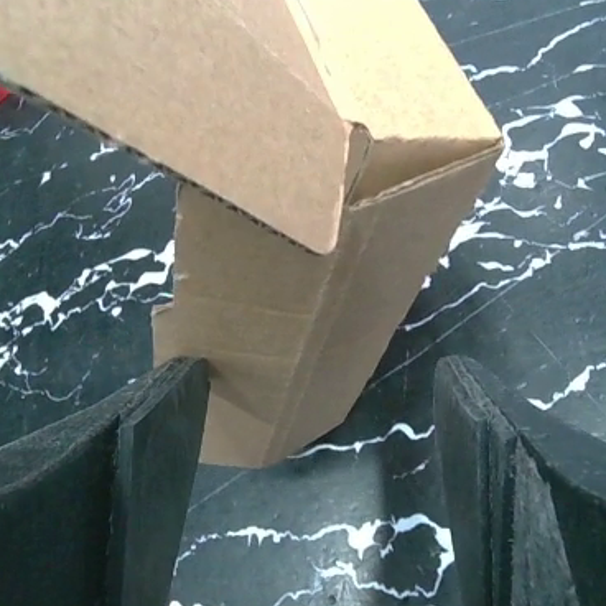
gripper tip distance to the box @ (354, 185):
2.1 inches
